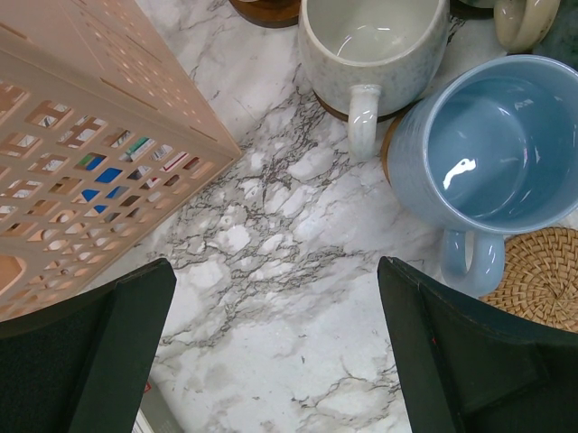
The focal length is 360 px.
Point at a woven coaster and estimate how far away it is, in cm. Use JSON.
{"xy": [536, 290], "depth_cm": 25.1}
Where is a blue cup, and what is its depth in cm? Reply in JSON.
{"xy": [482, 157], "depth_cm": 25.5}
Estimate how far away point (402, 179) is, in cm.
22.7
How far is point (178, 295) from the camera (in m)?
0.32
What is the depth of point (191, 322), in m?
0.32
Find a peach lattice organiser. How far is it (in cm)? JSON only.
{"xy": [111, 139], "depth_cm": 19.4}
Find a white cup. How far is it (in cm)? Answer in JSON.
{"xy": [354, 47], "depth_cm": 27.2}
